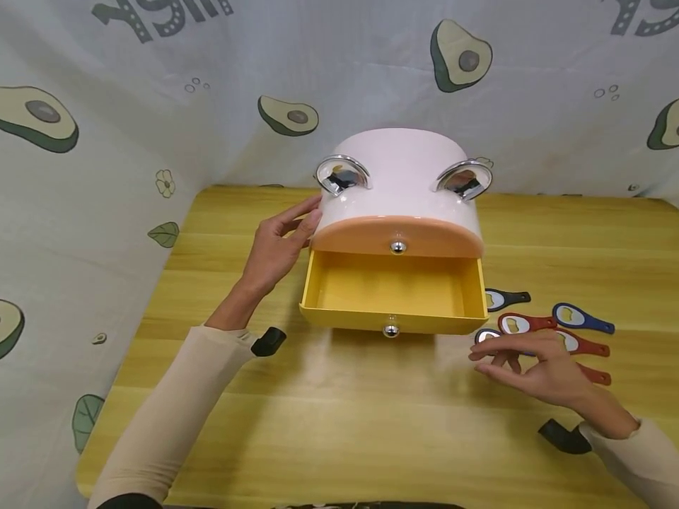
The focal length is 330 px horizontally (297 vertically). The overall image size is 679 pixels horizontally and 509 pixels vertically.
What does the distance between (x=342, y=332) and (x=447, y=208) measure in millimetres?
291

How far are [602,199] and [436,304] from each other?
1.560 ft

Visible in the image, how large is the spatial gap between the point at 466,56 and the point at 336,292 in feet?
1.296

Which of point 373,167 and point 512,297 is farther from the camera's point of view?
point 512,297

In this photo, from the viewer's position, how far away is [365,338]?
1.769 feet

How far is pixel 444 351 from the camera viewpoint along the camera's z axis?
51.9 centimetres

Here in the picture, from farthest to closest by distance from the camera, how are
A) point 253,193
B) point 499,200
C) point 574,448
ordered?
point 253,193 → point 499,200 → point 574,448

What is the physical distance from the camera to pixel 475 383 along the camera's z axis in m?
0.486

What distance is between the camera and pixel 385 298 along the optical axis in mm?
461

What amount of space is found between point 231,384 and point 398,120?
20.63 inches

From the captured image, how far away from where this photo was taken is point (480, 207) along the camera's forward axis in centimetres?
63.5

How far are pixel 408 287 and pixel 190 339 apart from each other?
284mm

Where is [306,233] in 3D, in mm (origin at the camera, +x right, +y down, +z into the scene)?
(-40, -29, 411)

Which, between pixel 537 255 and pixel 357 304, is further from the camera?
pixel 537 255

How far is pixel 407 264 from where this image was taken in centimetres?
49.1

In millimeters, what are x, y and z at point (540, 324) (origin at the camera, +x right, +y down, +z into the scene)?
(325, 126, 511)

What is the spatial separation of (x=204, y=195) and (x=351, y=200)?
17.55 inches

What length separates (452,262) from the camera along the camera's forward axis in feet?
1.601

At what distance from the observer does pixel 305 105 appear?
0.538 metres

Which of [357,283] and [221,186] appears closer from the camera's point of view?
[357,283]

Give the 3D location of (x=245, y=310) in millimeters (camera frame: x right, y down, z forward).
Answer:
(-107, 71, 387)

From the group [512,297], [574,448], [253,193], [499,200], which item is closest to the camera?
[574,448]

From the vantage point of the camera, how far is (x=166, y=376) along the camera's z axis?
14.08 inches
